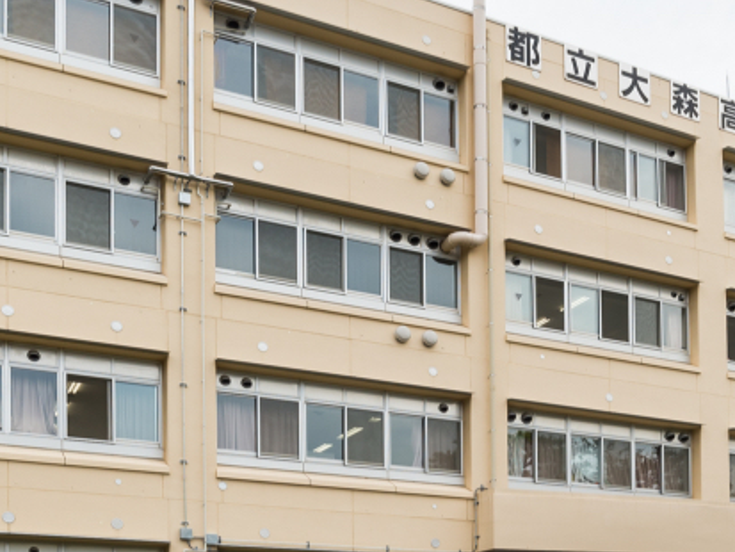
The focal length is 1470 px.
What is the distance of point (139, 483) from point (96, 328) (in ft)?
9.25

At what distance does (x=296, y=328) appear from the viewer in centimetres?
2821

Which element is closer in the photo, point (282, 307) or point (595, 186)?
point (282, 307)

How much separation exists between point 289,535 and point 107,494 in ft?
12.1

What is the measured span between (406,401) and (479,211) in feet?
13.9

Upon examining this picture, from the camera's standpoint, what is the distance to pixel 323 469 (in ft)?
93.5

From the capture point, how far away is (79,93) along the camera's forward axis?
26.5 metres

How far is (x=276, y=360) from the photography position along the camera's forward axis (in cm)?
2784

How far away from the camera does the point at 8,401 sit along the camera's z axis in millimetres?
25475

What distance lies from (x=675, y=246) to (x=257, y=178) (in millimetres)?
11328

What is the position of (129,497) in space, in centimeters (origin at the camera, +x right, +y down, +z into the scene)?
(-415, 387, 2593)

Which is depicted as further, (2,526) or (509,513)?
(509,513)

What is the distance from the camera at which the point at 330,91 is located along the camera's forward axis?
98.0ft

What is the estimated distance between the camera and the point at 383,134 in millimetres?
30384

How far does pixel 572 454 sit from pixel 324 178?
856 centimetres

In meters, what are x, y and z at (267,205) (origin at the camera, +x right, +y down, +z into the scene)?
(-1.93, -1.37, 28.69)

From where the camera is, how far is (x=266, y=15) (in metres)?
28.8

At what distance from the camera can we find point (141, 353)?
26701 mm

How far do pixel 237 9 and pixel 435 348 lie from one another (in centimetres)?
781

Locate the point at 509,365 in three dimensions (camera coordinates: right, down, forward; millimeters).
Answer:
(3015, 1899, 30988)
